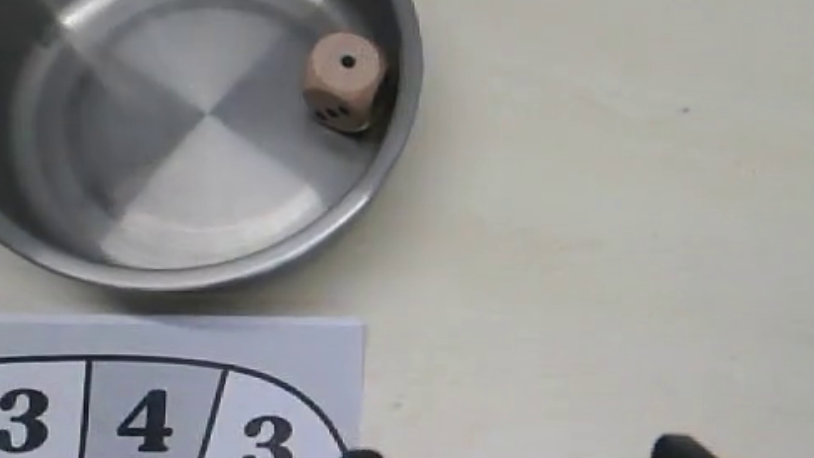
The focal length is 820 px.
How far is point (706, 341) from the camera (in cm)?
33.8
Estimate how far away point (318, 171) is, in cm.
34.4
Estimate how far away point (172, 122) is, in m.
0.35
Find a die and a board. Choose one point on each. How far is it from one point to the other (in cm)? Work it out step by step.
Die: at (345, 67), depth ≈ 33.0 cm
Board: at (129, 452), depth ≈ 30.9 cm
Gap in the image plane ≈ 16.8 cm
Depth gap = 33.0 − 30.9 = 2.1 cm
Total distance = √(gap in the image plane² + depth gap²) = √(16.8² + 2.1²) = 16.9 cm
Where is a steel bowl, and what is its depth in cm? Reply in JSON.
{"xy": [141, 147], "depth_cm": 34.1}
